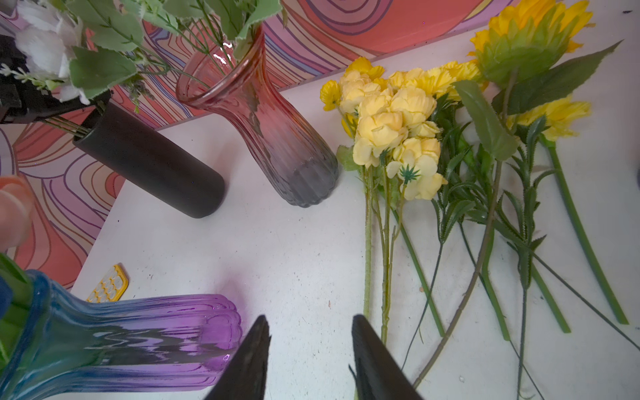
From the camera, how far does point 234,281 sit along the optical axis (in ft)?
1.194

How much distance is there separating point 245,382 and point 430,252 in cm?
25.8

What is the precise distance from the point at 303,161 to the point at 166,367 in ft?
0.863

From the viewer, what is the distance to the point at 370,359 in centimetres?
7.2

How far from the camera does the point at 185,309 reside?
27.1cm

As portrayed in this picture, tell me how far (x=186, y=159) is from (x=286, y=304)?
0.960 feet

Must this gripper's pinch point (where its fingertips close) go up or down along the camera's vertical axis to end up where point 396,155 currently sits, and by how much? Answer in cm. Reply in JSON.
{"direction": "up", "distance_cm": 9.7}

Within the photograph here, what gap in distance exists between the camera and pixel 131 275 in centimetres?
48.4

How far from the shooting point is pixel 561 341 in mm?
192

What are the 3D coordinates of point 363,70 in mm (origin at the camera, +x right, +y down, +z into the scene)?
(96, -211, 395)

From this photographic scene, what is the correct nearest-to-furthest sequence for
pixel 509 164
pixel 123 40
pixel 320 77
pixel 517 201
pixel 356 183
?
pixel 123 40, pixel 517 201, pixel 509 164, pixel 356 183, pixel 320 77

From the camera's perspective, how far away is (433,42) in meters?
0.403

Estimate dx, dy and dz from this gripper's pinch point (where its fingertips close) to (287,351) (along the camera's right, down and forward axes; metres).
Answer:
(-0.028, 0.130, 0.189)

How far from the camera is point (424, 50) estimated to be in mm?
397

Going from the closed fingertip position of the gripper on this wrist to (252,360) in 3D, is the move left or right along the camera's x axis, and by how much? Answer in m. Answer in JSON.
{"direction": "left", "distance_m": 0.018}

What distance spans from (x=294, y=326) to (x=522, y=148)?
331mm

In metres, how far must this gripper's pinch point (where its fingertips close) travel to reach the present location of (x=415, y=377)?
0.202

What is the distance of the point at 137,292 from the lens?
454 millimetres

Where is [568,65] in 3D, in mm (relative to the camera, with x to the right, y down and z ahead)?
(233, -111, 200)

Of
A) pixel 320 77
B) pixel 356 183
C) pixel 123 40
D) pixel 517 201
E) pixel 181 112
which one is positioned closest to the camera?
pixel 123 40

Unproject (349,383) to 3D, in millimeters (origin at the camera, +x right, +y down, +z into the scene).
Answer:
(44, 188, 244)

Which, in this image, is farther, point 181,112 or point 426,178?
point 181,112

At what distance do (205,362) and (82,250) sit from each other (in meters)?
0.631

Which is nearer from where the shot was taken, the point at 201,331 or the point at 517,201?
the point at 517,201

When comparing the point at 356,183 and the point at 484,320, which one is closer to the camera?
the point at 484,320

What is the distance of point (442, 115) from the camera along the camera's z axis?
286mm

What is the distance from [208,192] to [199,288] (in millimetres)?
163
